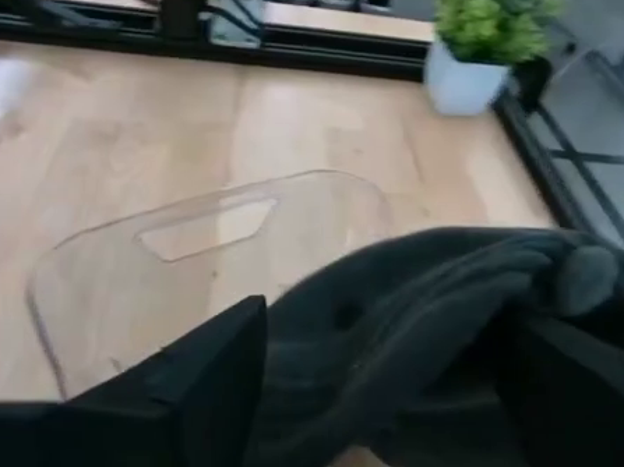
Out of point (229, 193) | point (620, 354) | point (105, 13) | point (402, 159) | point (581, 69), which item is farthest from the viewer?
point (581, 69)

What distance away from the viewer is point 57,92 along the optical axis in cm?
44.9

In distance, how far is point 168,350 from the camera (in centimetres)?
7.6

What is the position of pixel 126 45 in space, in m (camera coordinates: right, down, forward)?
(-0.206, -0.210, 0.507)

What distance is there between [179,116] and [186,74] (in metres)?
0.079

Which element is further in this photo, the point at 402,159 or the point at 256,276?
the point at 402,159

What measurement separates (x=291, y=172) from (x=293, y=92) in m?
0.135

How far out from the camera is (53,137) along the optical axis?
0.404 meters

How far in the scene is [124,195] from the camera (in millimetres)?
368

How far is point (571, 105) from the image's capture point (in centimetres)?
260.0

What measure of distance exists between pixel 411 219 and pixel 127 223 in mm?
231

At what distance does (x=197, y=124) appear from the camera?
17.43 inches

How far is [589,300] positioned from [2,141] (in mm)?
450

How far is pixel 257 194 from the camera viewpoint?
15.27 inches

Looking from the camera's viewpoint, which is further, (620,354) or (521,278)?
(521,278)

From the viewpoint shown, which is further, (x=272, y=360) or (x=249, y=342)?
(x=272, y=360)

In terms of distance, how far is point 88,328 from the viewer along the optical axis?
28.7 cm

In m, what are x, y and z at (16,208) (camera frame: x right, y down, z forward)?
(-0.223, -0.019, 0.346)

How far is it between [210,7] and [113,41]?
11.3cm

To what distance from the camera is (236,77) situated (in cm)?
50.8

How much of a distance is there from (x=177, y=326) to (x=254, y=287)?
0.192 feet

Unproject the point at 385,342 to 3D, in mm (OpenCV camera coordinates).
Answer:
(18, 26, 106)

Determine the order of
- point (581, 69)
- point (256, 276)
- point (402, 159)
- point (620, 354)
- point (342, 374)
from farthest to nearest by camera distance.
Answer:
point (581, 69), point (402, 159), point (256, 276), point (342, 374), point (620, 354)
